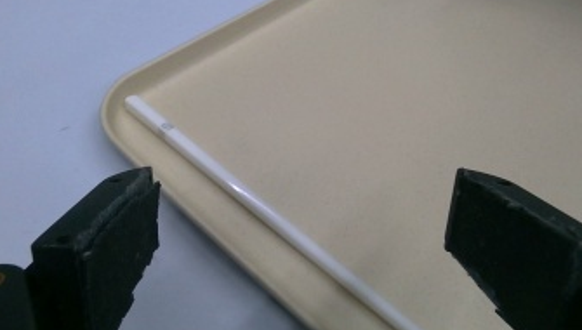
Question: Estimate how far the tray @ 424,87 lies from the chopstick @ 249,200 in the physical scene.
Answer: About 13.4 centimetres

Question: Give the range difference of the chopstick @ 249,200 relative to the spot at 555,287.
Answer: About 9.8 centimetres

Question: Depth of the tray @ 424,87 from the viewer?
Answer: About 23.2 centimetres

